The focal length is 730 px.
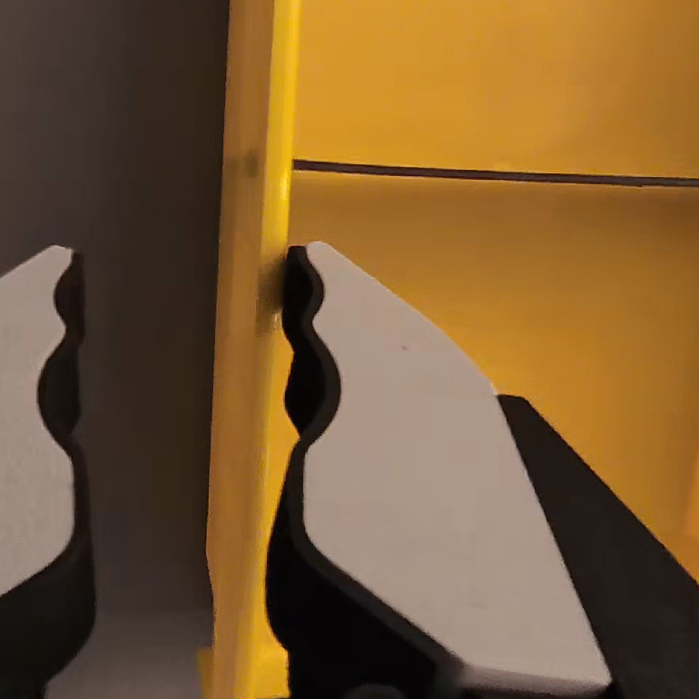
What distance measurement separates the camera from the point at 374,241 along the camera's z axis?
244mm

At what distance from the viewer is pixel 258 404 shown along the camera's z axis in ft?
0.471

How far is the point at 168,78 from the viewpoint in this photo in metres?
0.209

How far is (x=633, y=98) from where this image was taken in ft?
0.865

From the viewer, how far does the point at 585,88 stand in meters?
0.256

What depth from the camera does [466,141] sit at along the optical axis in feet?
0.806

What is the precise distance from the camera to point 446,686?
0.068 m

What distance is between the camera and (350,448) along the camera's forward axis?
0.087 meters

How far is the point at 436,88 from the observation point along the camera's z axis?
238 mm
